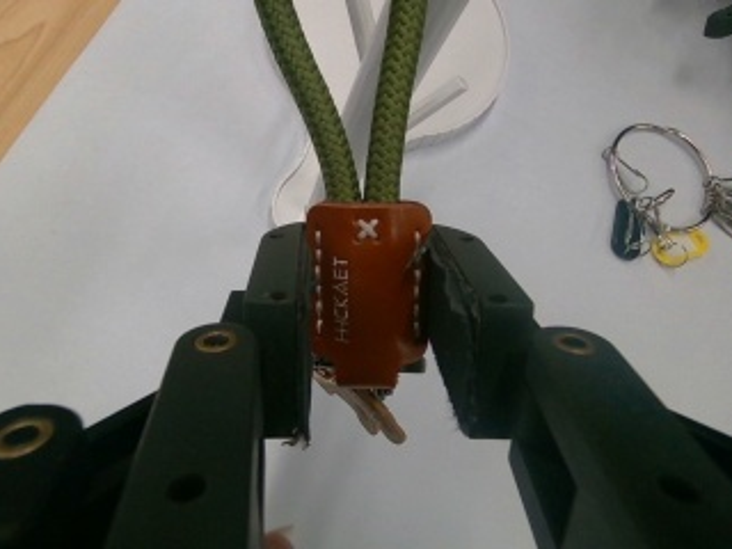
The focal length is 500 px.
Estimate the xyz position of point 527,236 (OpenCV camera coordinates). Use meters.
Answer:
(0.104, -0.025, 0.329)

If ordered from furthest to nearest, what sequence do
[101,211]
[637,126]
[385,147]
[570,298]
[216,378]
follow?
[637,126] > [570,298] > [101,211] > [385,147] > [216,378]

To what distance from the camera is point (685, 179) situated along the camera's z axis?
37.8 cm

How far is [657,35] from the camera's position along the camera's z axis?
0.409 m

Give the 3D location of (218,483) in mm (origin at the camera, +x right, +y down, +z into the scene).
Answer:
(-16, 22, 51)

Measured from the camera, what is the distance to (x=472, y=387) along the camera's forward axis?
82 millimetres

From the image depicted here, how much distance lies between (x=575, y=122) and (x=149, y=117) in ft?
0.947

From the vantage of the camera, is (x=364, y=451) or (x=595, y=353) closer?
(x=595, y=353)

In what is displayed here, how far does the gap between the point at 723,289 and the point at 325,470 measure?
1.002ft

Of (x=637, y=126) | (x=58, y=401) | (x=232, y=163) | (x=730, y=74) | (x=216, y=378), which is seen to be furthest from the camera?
(x=730, y=74)

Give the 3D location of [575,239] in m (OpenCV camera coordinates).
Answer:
(0.139, -0.024, 0.339)

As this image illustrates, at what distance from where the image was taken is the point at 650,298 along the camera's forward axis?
0.344 meters

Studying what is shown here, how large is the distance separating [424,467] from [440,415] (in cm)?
3.0

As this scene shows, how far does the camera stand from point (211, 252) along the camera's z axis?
0.271 m

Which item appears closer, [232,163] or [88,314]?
[88,314]

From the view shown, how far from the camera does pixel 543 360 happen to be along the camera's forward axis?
75mm

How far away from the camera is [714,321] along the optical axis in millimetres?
354

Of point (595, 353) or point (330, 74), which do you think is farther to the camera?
point (330, 74)

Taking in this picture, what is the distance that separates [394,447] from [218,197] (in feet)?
0.563

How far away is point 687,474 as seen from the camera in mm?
56

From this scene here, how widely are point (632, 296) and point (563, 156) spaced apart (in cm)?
10.5

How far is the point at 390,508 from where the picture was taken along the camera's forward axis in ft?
0.870

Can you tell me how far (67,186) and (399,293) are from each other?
23.8 cm
